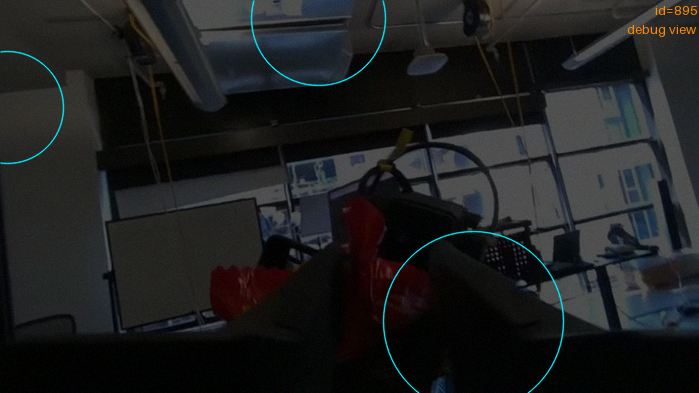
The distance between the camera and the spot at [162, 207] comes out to 3.29 m.
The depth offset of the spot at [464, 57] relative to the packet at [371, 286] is 3.96 m.
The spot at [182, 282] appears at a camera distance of 2.93 m.
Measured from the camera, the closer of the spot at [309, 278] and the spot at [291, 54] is the spot at [309, 278].
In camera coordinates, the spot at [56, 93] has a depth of 3.05 m.
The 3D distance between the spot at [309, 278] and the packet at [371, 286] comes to 0.03 m.
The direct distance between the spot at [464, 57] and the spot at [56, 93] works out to 4.06 m.
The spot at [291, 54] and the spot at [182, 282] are 2.10 m apart.
